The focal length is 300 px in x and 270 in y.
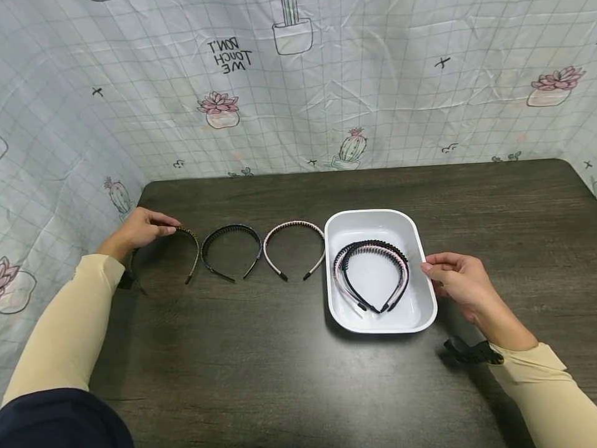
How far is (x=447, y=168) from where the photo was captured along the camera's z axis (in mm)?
704

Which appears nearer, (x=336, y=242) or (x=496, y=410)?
(x=496, y=410)

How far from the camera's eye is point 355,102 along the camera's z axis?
0.571 m

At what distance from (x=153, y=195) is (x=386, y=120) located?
0.563 m

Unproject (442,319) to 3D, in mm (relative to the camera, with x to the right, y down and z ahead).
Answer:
(243, 178, 509)

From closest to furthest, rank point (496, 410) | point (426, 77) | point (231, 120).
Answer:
point (496, 410) → point (426, 77) → point (231, 120)

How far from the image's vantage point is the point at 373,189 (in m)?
0.686

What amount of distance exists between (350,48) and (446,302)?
50.0cm

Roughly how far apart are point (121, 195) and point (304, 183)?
1.330ft

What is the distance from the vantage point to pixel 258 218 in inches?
25.95

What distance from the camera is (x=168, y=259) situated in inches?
24.77

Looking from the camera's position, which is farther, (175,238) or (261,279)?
(175,238)

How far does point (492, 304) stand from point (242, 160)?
1.852ft

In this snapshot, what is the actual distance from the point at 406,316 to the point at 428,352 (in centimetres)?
6.5

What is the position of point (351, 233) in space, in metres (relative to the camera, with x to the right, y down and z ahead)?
(0.101, 0.021, 0.578)

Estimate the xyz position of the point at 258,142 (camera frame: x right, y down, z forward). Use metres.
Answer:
(-0.087, -0.196, 0.653)

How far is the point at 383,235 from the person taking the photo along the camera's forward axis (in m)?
0.572

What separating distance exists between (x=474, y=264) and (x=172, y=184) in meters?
0.674

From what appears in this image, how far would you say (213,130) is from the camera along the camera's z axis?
62.7 centimetres

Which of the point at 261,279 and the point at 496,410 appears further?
the point at 261,279

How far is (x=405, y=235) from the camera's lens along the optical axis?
0.562 meters

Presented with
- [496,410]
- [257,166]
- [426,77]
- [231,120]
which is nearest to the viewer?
[496,410]

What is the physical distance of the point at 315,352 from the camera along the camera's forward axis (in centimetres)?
49.2
